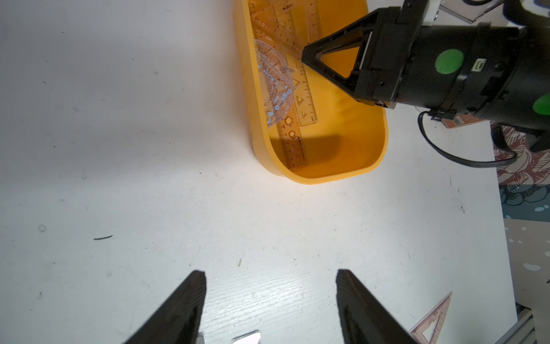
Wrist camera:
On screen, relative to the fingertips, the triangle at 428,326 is lower.
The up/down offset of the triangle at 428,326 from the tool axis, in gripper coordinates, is 28.9 cm down.
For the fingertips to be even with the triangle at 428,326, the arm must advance 11.8 cm.
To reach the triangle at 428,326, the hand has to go right.
